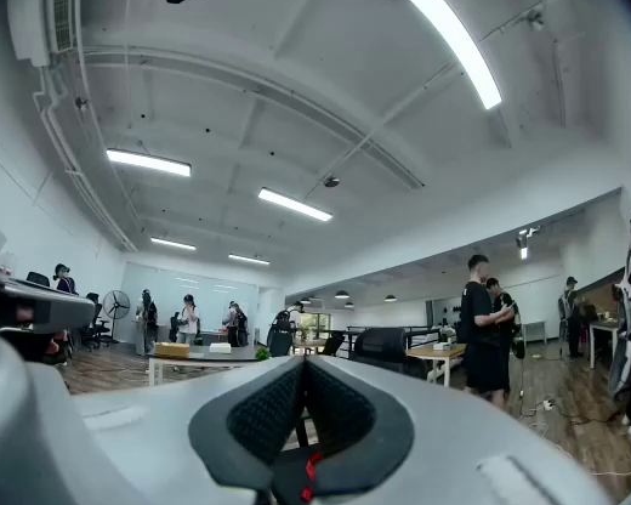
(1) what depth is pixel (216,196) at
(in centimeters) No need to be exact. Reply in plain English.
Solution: Pixel (216,196) is at a depth of 377 cm.
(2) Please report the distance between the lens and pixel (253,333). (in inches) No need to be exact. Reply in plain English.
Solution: Seen from the camera, pixel (253,333) lies at a depth of 223 in.
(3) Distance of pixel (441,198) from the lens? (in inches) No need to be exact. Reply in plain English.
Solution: Pixel (441,198) has a depth from the camera of 103 in.
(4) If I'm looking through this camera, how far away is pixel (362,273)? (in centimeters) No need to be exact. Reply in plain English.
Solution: Pixel (362,273) lies at roughly 380 cm from the camera.
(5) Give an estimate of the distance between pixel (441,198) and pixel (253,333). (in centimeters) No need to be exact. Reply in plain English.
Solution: The distance of pixel (441,198) from pixel (253,333) is about 630 cm.
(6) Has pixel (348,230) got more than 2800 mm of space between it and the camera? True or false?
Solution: True.
